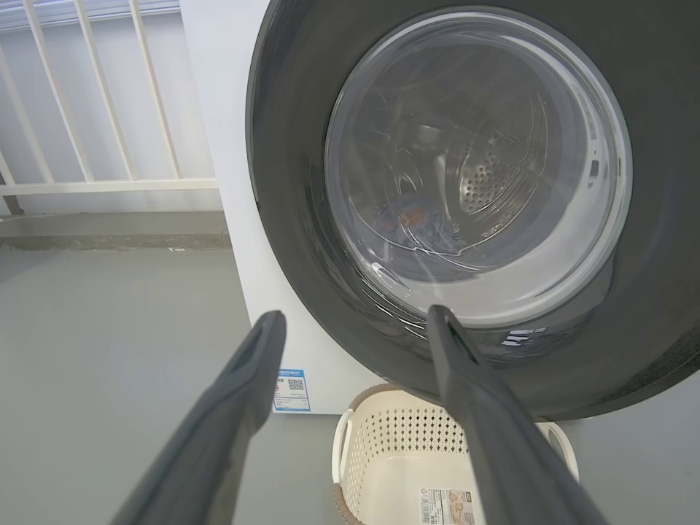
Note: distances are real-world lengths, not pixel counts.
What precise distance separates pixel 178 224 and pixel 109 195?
0.313 metres

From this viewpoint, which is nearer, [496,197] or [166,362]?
[496,197]

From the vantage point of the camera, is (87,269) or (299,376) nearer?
(299,376)

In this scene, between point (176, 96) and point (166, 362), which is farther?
point (176, 96)

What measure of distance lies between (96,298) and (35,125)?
25.70 inches

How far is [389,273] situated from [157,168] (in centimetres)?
106.4

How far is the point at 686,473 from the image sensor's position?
493 millimetres

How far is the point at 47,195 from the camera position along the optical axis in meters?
1.320

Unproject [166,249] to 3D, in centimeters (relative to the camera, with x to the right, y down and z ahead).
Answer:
(-64.7, -4.5, 128.1)

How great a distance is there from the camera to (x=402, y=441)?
564mm

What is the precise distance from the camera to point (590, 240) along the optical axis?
1.393 feet

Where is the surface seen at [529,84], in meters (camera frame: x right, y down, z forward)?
(0.189, -0.188, 0.357)

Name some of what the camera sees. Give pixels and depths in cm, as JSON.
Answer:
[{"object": "clothes", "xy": [415, 218], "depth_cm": 45.5}]

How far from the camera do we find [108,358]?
81.0cm

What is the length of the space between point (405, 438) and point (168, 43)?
1.167 meters

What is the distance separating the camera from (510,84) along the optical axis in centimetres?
36.1

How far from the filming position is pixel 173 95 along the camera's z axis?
42.18 inches

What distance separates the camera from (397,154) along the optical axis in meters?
0.418
